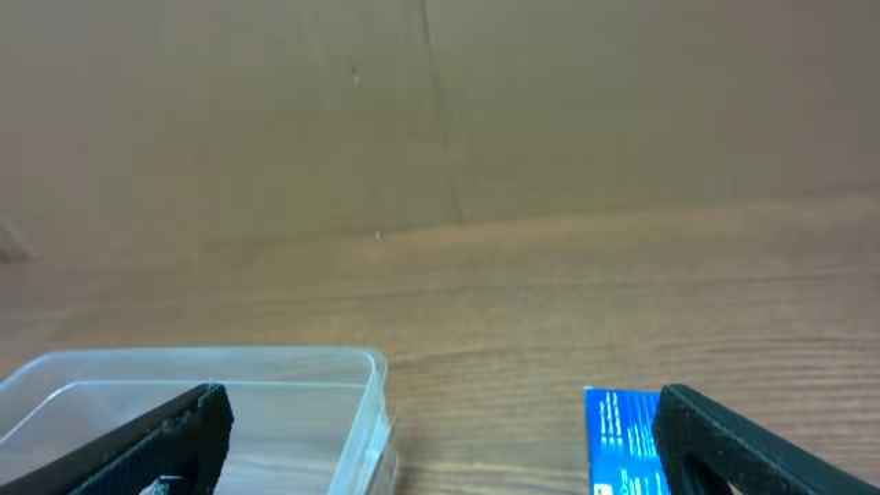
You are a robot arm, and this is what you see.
Question: How much do the fingers need to go left or right to get in line with the blue box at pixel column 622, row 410 in inches? Format: JSON Count left as positive.
Answer: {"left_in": -5.1}

Question: How much do the fingers need to go left or right to get in line with the container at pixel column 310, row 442 in inches? Format: JSON Count left as positive.
Answer: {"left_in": 4.2}

Question: Looking at the wrist camera feed, what's the up/down separation between the container and the gripper's pointing line in inches? Format: JSON Count up as positive.
Answer: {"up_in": -9.2}

Question: vertical distance from gripper axis to the blue box (end-effector frame) in inches? Format: JSON Use signs: + is up.
Answer: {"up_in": -6.4}

